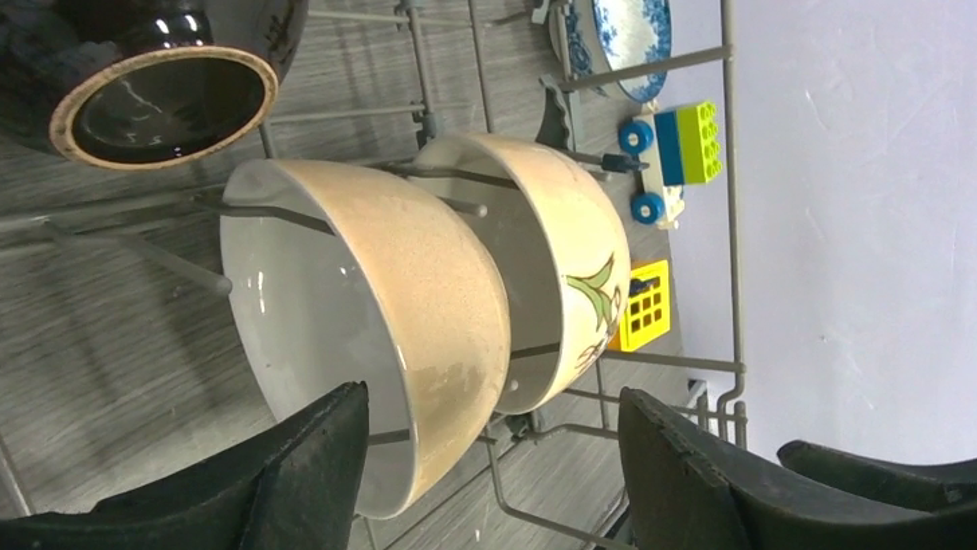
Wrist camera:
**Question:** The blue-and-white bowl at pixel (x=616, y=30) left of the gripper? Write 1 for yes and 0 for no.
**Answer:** 0

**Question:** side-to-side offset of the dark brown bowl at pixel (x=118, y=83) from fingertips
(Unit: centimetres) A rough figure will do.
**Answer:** Something like 8 cm left.

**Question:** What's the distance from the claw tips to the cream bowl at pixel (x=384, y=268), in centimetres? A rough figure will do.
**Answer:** 4 cm in a straight line.

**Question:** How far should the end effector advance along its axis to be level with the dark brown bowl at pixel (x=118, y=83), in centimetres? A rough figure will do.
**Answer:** Around 3 cm forward.

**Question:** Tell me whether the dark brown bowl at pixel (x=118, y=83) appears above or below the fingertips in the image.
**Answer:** The dark brown bowl at pixel (x=118, y=83) appears above the fingertips in the image.

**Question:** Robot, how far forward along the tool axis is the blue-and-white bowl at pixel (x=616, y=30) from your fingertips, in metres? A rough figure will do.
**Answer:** 0.36 m from the fingertips.

